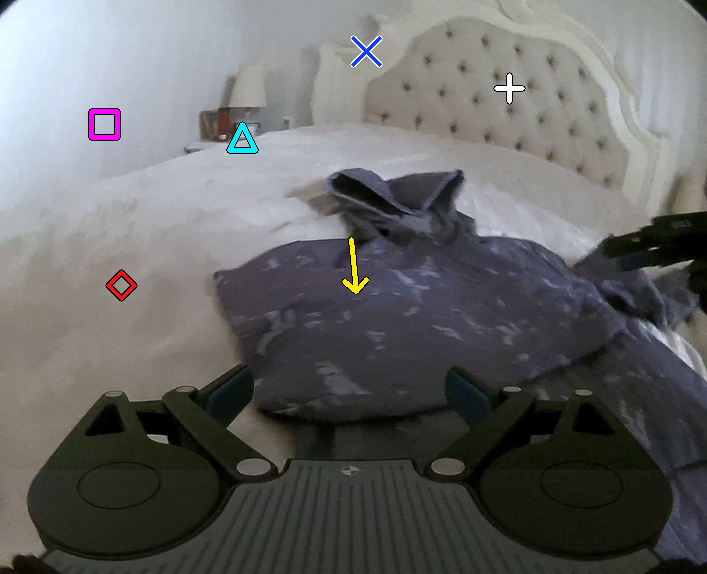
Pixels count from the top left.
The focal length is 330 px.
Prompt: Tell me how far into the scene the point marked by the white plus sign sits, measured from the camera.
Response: 1.116 meters

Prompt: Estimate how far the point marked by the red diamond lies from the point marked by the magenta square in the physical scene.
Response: 1.203 meters

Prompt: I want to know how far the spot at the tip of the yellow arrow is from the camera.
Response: 0.281 meters

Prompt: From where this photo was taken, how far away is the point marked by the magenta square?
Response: 0.897 meters

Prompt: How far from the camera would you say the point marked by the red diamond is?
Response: 0.228 meters

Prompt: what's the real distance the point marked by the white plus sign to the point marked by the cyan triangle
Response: 1.244 meters

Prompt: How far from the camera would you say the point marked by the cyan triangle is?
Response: 1.400 meters

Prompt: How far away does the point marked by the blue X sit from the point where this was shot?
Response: 1.235 meters

